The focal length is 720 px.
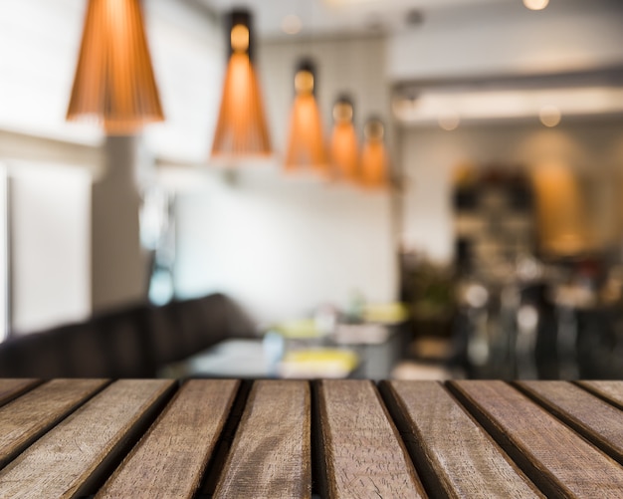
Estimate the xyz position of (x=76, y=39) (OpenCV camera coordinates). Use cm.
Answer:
(-137, -122, 419)

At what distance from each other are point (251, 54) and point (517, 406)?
76.6 inches

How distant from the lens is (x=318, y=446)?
106 cm

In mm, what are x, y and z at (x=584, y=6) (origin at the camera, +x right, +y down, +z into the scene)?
(2177, -1935, 5730)

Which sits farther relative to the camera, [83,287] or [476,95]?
[476,95]

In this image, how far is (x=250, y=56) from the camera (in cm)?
278

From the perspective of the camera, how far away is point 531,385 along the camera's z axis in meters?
1.43

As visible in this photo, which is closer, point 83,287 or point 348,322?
point 83,287

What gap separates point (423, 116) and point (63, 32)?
25.1ft

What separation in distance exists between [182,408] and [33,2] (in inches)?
127

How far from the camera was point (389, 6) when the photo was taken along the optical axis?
5.61 m

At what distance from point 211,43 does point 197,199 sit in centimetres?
143

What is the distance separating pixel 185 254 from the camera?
6676 mm

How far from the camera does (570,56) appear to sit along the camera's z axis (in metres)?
5.92

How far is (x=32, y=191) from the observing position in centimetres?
415

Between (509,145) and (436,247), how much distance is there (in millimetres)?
2003

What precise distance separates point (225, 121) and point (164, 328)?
2551 millimetres

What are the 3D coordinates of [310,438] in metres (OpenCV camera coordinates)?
(0.00, 0.28, 1.06)

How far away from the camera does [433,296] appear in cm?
836

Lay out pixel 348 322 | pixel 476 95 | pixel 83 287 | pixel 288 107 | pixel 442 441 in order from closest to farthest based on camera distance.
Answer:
pixel 442 441 → pixel 83 287 → pixel 348 322 → pixel 288 107 → pixel 476 95

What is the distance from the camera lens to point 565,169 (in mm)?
11328

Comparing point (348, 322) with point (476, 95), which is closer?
point (348, 322)

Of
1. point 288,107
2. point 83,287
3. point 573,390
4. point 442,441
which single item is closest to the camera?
point 442,441
